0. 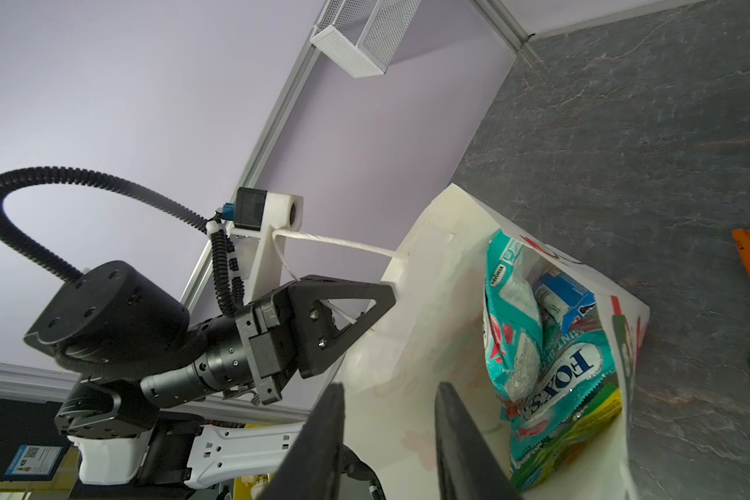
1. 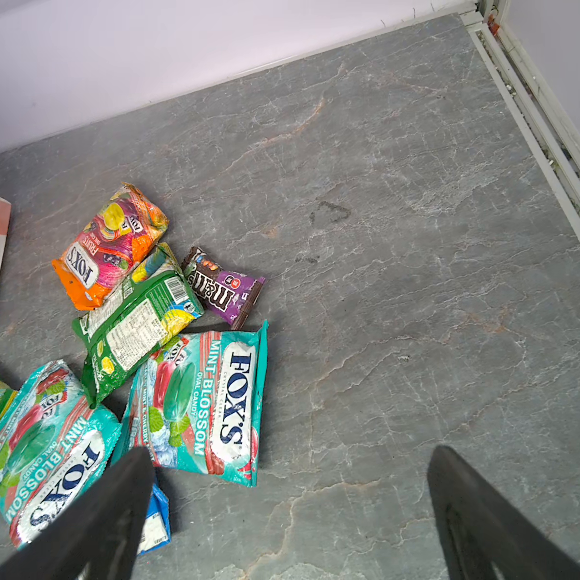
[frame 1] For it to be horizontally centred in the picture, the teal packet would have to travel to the right.
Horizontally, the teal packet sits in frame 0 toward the right.
